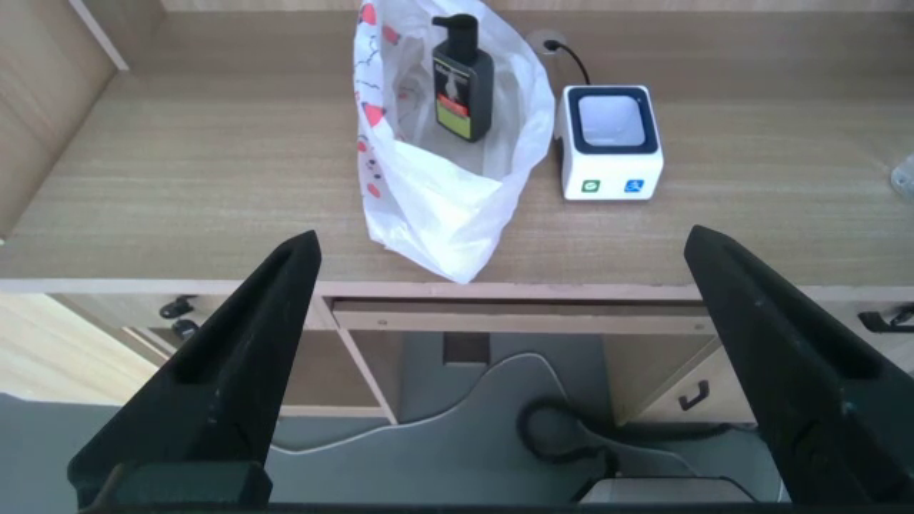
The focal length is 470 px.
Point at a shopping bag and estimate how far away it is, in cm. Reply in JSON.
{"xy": [444, 200], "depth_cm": 36.4}
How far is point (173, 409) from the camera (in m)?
0.076
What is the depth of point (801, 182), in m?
0.515
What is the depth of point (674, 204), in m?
0.497
